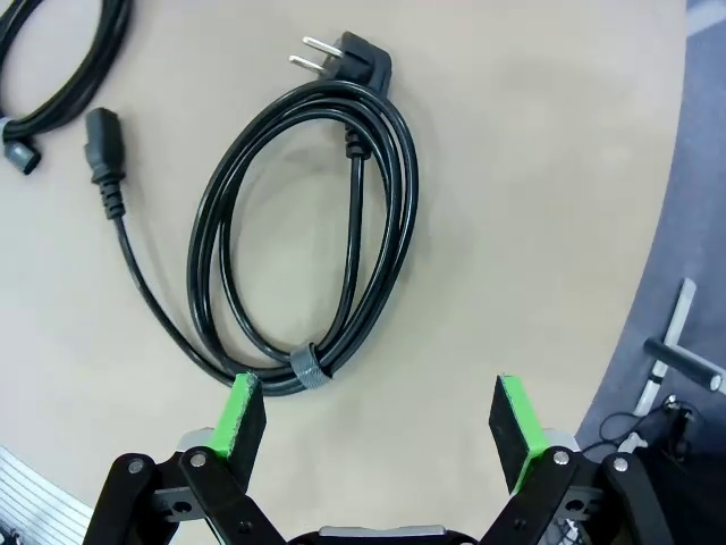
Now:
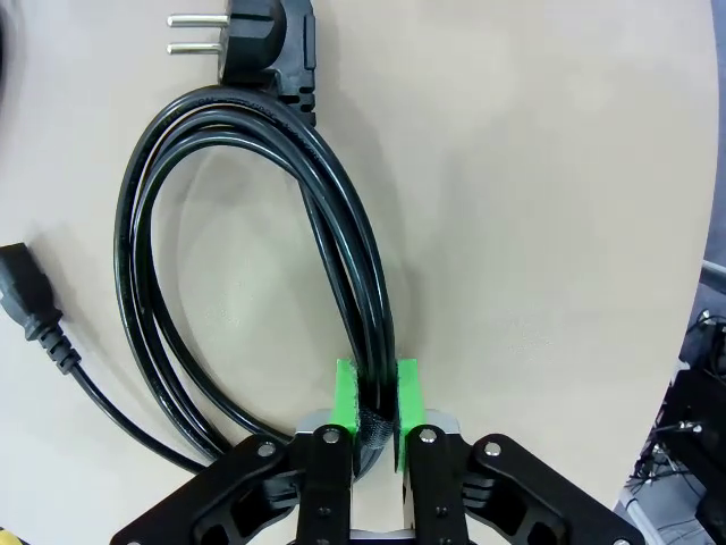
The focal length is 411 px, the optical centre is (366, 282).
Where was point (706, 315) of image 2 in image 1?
[671, 399]
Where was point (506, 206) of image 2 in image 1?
[492, 221]
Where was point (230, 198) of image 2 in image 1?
[305, 172]
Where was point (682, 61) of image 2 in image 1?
[647, 144]
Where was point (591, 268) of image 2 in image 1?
[546, 279]
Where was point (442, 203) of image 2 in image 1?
[449, 210]
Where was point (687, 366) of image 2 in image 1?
[645, 444]
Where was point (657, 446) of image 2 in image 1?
hidden
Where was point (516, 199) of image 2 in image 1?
[500, 218]
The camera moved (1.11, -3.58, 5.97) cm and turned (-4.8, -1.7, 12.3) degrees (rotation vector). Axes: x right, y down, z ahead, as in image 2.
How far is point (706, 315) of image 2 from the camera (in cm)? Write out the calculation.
Match in image 1: (671, 399)
Lens distortion: too large to triangulate
Depth by eye ≈ 106.1 cm
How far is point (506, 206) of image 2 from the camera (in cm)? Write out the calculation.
Match in image 1: (492, 221)
Lens distortion: too large to triangulate
Depth by eye ≈ 14.2 cm
